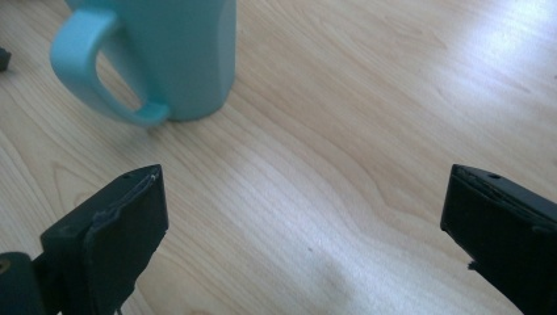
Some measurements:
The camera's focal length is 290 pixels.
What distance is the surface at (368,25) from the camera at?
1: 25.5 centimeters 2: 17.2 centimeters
1
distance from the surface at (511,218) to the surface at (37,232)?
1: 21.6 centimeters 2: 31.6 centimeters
1
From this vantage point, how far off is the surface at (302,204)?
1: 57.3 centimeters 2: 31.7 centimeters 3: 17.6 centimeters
3
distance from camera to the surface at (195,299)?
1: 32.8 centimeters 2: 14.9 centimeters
2
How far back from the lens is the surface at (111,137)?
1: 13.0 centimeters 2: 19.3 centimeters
2
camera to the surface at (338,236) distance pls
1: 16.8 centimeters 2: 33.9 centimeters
1
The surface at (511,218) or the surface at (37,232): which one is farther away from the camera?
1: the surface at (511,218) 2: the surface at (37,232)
2
